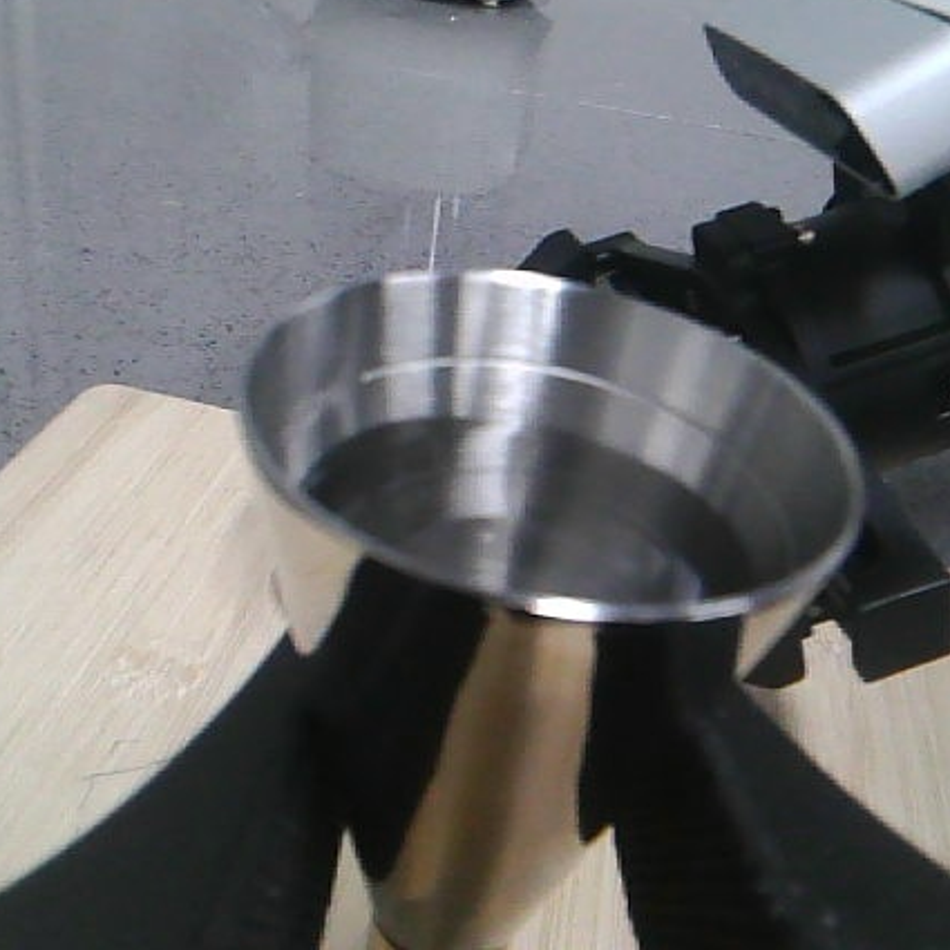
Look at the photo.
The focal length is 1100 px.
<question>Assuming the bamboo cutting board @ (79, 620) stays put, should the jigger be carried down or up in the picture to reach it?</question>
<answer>Down</answer>
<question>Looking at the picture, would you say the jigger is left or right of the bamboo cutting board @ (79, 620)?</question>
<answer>Right</answer>
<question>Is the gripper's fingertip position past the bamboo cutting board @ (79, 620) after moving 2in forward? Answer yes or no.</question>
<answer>No</answer>
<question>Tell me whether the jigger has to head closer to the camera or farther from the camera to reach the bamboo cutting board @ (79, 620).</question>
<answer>Farther</answer>
